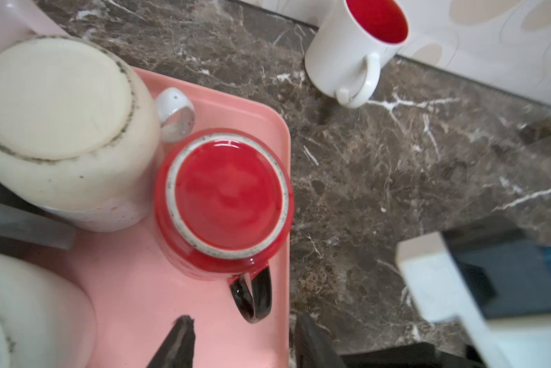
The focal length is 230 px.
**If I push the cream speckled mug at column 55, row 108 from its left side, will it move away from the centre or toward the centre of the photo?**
toward the centre

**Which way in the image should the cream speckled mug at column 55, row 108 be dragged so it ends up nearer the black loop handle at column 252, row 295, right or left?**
right

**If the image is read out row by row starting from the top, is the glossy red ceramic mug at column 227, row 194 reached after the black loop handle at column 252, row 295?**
no

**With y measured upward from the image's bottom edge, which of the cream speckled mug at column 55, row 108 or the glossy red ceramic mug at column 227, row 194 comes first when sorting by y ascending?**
the glossy red ceramic mug

